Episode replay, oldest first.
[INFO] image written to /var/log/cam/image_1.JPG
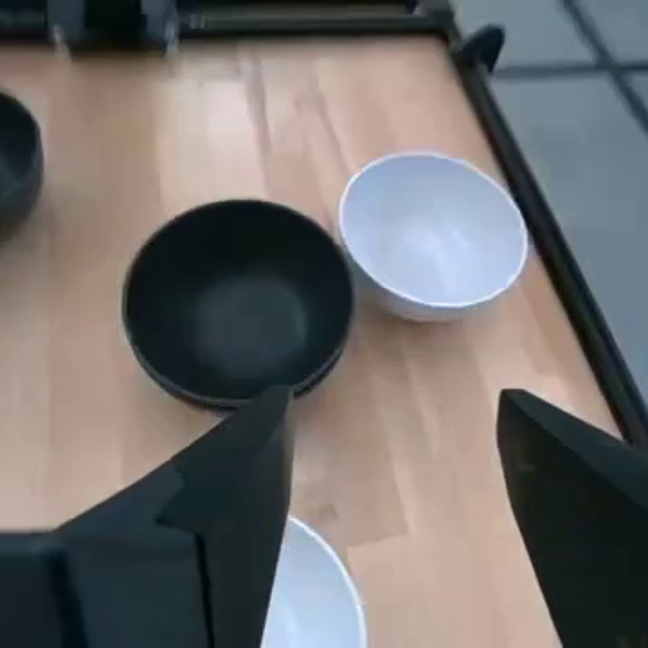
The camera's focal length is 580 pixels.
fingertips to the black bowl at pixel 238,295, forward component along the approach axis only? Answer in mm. Around 324mm
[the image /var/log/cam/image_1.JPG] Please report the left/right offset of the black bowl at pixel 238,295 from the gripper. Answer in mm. 93mm left
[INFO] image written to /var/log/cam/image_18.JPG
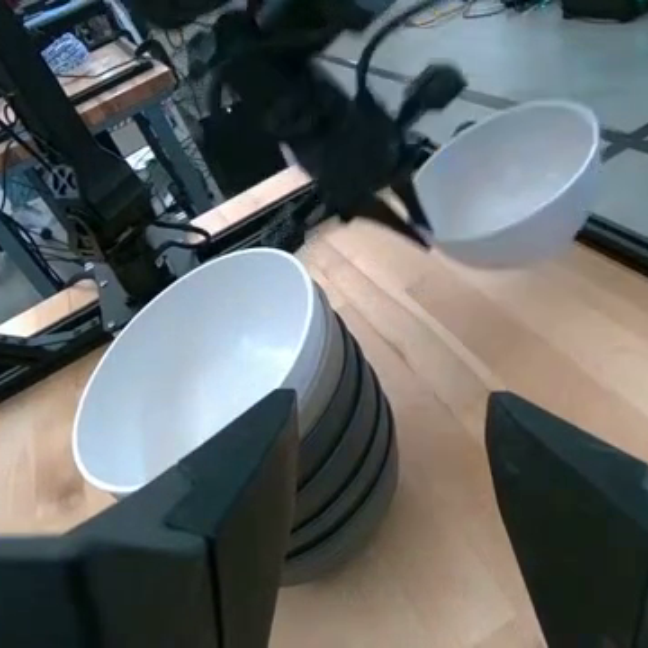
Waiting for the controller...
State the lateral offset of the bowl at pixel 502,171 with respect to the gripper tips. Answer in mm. 117mm right
